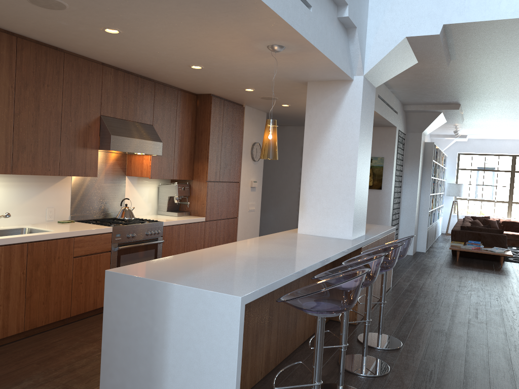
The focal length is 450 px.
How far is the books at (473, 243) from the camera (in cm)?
932.1
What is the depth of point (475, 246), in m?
9.299
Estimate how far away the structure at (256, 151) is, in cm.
714.1
